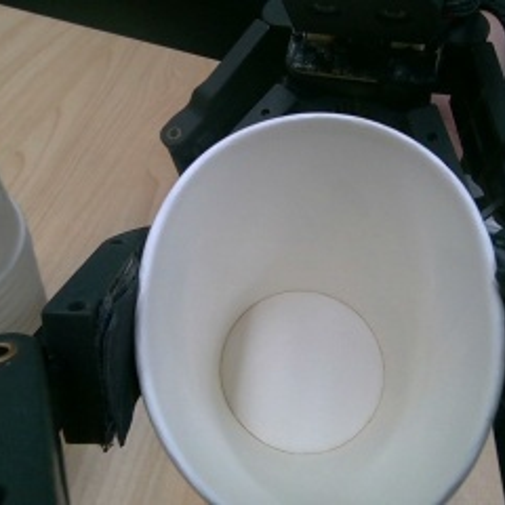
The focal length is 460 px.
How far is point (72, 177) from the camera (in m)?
0.338
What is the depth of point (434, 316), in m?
0.096
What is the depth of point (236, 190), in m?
0.093
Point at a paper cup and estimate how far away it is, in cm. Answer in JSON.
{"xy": [318, 327], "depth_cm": 12.6}
